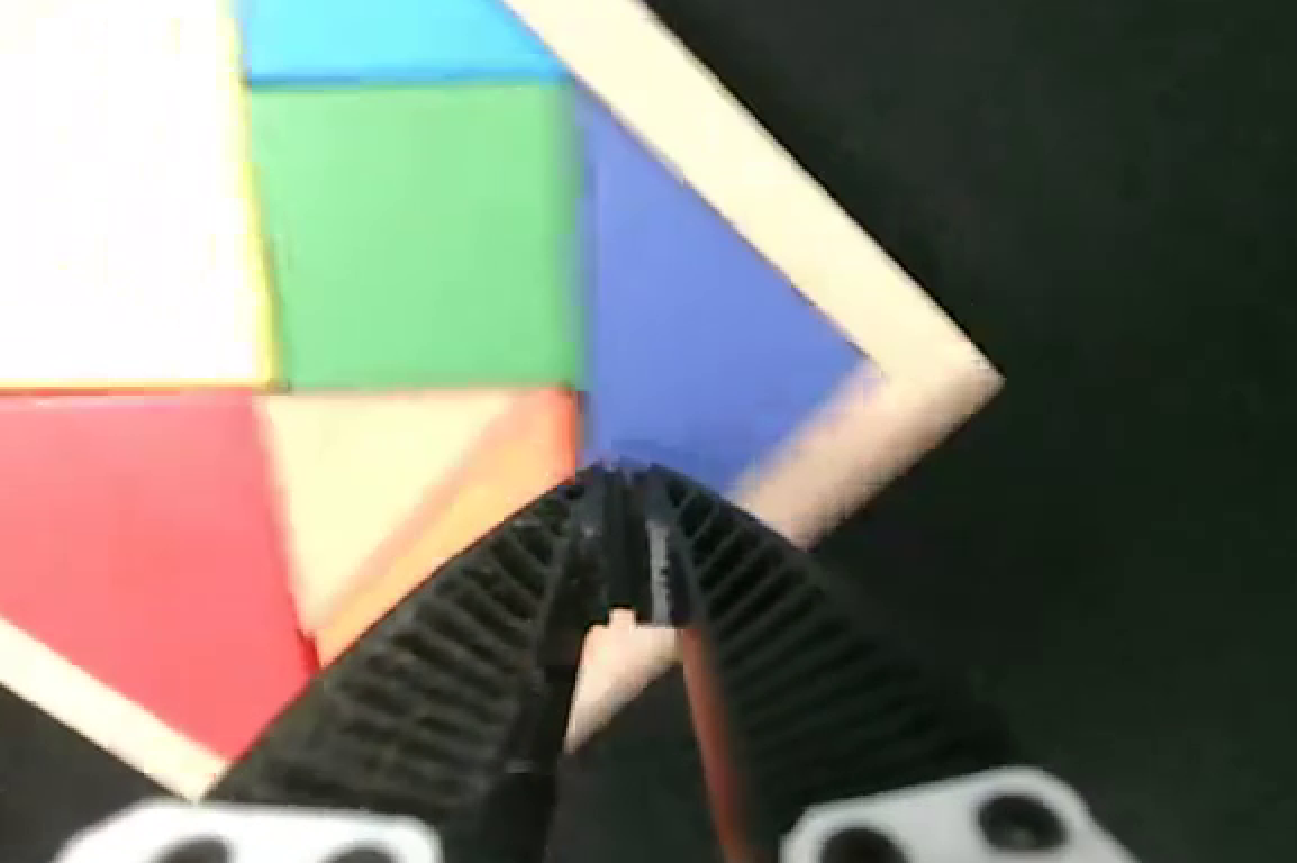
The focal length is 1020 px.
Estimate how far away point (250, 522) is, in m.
0.137
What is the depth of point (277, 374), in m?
0.129
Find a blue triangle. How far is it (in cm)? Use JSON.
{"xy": [711, 356], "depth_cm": 13.0}
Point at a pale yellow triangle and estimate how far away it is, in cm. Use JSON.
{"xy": [356, 457], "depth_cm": 13.4}
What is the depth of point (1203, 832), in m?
0.158
